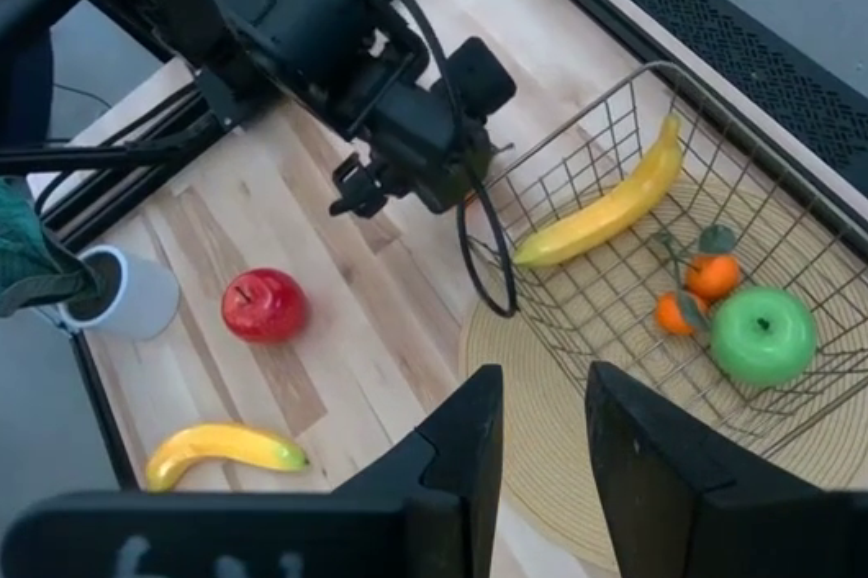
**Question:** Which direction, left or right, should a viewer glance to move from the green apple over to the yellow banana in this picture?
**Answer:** left

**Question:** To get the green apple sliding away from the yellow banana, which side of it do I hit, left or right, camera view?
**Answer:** left

